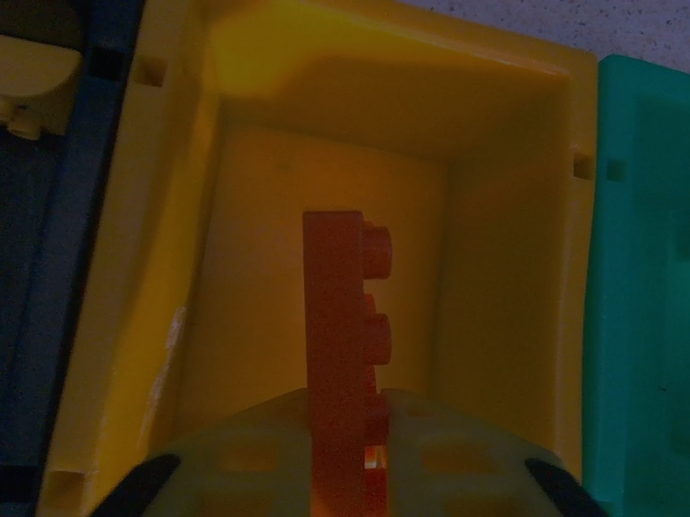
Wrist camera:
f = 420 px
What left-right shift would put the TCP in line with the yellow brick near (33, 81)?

Left 10.0 centimeters

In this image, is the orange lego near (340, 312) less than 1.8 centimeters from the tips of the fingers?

No

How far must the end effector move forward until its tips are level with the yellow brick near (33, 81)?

7.2 centimeters

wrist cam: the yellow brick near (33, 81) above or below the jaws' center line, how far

Up 6.3 centimeters

